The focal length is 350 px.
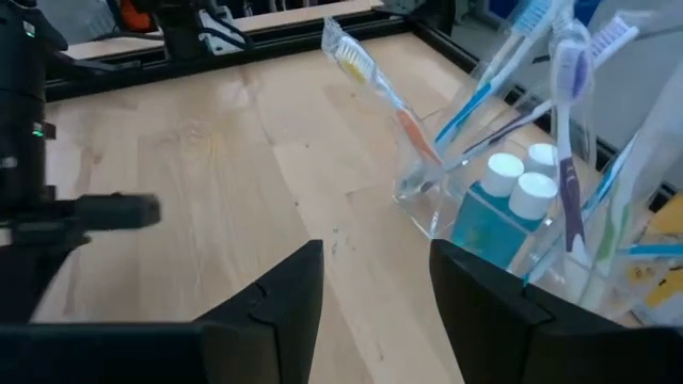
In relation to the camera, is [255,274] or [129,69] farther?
[129,69]

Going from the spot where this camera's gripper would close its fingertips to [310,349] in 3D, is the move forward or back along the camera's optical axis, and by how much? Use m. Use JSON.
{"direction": "back", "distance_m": 0.026}

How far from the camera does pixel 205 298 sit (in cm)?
26.3

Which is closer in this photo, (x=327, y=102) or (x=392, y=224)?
(x=392, y=224)

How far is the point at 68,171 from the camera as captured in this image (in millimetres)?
361

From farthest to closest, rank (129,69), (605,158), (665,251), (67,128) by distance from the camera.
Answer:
(129,69) > (67,128) > (605,158) > (665,251)

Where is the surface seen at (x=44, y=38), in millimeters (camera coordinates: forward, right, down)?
(219, -192, -100)

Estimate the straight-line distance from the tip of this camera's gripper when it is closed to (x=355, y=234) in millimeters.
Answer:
195

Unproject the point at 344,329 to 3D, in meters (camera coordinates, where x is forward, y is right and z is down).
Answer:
(0.247, 0.001, 0.097)

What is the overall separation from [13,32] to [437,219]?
320 millimetres

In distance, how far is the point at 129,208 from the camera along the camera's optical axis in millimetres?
200

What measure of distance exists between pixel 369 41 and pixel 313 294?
56.5 centimetres

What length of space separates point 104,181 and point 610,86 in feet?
8.60

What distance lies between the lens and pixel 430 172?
11.58 inches

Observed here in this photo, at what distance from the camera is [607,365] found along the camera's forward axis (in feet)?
0.14

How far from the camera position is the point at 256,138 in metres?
0.40

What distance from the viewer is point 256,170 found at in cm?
36.1

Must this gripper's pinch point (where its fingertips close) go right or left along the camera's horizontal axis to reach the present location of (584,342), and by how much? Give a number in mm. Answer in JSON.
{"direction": "right", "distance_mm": 22}

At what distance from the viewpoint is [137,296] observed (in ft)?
0.87

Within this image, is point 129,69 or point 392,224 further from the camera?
point 129,69

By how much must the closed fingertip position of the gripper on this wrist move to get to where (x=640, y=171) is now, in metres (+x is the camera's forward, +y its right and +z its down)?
(0.038, 0.118, -0.028)

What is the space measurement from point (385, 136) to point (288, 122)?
0.12 m

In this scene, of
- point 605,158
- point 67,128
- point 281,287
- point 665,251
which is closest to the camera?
point 281,287

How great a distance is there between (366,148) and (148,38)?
42.8 centimetres

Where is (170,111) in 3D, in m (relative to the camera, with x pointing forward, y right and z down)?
(0.437, -0.220, -0.105)

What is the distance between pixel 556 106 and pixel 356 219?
179mm

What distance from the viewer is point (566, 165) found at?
20.6 cm
